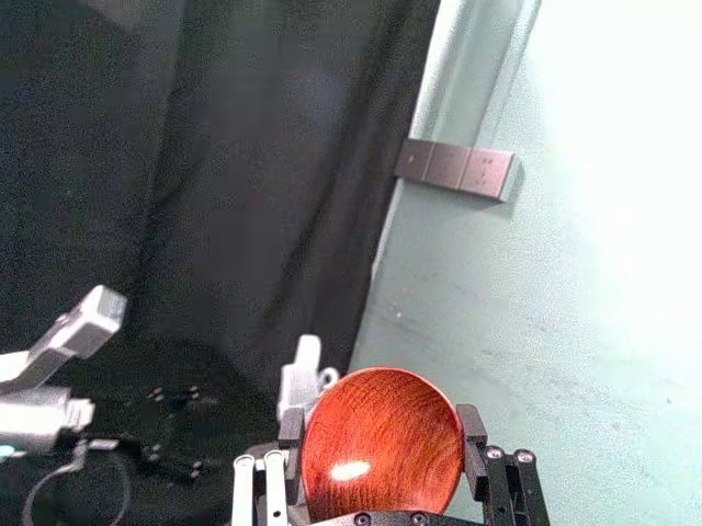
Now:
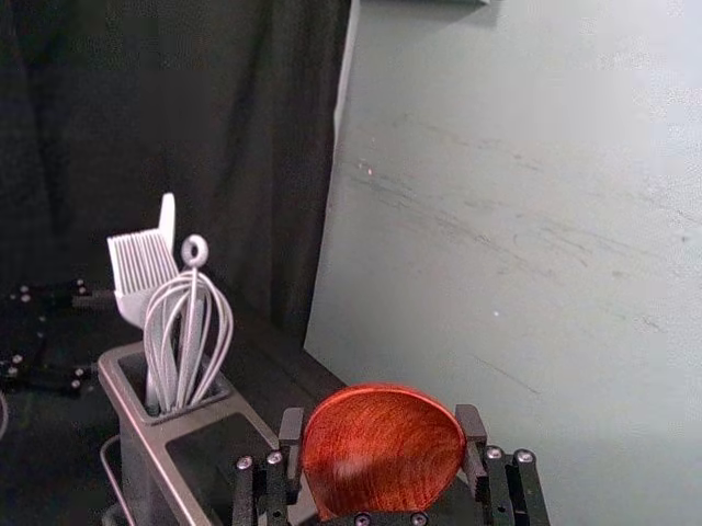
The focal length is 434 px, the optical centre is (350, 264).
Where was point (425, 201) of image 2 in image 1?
[447, 345]
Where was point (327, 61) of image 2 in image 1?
[373, 224]
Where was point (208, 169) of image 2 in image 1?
[264, 298]
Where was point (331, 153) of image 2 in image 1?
[367, 295]
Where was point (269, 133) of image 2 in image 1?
[318, 273]
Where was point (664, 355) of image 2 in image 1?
[662, 506]
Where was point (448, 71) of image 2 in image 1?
[472, 245]
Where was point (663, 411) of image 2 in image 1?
out of view
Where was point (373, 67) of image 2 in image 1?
[410, 232]
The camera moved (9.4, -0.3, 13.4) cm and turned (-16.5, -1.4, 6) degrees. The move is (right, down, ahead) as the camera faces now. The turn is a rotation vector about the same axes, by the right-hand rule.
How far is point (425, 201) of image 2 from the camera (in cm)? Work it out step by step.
Same point in image 1: (447, 345)
Lens distortion: small
Without the rotation = (447, 345) rotated by (16.5, 1.4, -6) degrees = (459, 208)
Disparity in x = 459 - 425 = 34 px
Pixels from centre = 459 - 350 = 109 px
Depth = (focal length * move right - pixels from centre * move ahead) / disparity = (434 * 9.4 - 109 * 13.4) / 34 = (4079.6 - 1460.6) / 34 = 2619 / 34 = 77.0 cm
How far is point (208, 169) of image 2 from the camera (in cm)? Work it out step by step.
Same point in image 1: (264, 298)
Lens distortion: small
Without the rotation = (264, 298) rotated by (16.5, 1.4, -6) degrees = (271, 180)
Disparity in x = 271 - 208 = 63 px
Pixels from centre = 271 - 350 = -79 px
Depth = (focal length * move right - pixels from centre * move ahead) / disparity = (434 * 9.4 - (-79) * 13.4) / 63 = (4079.6 - (-1058.6)) / 63 = 5138.2 / 63 = 81.6 cm
